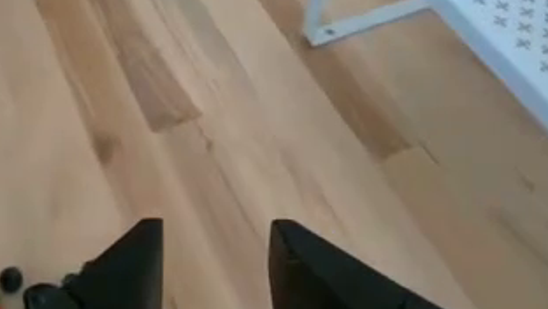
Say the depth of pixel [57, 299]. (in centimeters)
around 6.8 cm

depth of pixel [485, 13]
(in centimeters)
around 30.3 cm

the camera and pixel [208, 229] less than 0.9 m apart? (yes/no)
yes

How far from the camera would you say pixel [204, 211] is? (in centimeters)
around 37.7 cm

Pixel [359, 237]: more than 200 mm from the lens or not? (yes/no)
yes

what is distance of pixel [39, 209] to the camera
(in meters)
around 0.361 m

